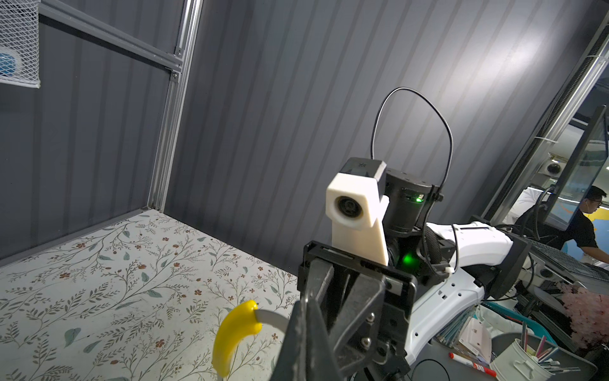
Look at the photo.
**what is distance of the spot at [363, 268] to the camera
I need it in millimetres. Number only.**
180

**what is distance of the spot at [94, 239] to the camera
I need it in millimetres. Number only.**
539

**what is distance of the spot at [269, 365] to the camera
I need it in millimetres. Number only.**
436

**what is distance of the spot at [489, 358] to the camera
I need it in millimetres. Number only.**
681

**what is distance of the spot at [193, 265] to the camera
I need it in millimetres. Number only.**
586

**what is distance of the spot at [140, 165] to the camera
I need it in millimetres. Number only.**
675

